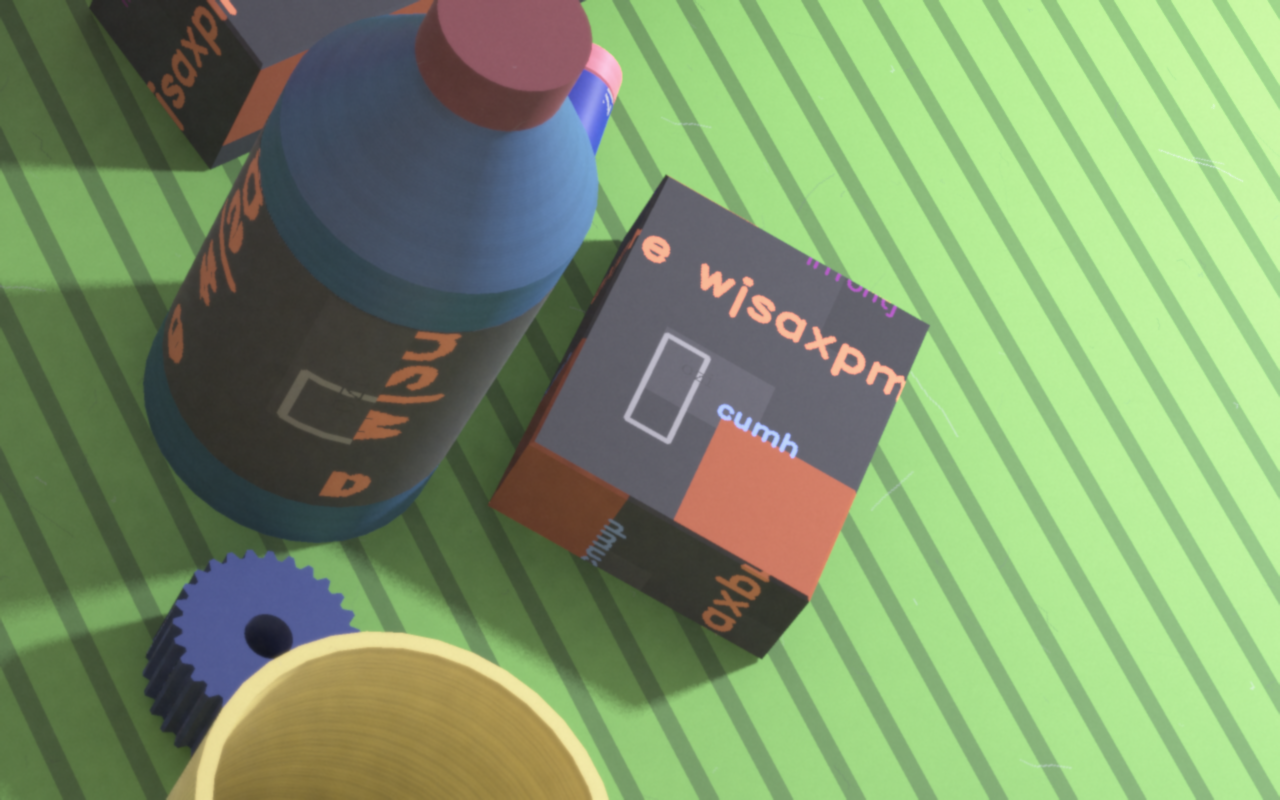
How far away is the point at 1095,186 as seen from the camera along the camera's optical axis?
3.293ft

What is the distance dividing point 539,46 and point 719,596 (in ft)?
0.507

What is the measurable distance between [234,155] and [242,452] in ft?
0.291

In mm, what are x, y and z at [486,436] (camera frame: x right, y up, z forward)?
(-32, -8, 903)

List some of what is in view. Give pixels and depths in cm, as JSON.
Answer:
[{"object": "bottle", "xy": [375, 264], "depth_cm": 79.3}]

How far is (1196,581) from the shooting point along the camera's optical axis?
95.3 centimetres

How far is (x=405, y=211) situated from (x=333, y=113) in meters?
0.024

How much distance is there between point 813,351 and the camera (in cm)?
91.1

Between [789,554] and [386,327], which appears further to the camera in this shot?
[789,554]

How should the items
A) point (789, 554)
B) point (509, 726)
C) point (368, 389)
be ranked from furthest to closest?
point (789, 554) > point (368, 389) > point (509, 726)

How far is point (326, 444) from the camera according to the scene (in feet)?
2.758

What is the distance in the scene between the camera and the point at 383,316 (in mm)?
804

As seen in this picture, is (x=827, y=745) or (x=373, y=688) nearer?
(x=373, y=688)

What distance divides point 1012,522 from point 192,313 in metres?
0.200

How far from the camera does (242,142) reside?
0.910 metres

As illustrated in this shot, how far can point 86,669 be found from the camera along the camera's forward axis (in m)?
0.838

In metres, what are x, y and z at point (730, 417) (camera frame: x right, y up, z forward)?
(0.019, -0.004, 0.894)

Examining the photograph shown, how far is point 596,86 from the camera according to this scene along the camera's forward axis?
36.98 inches
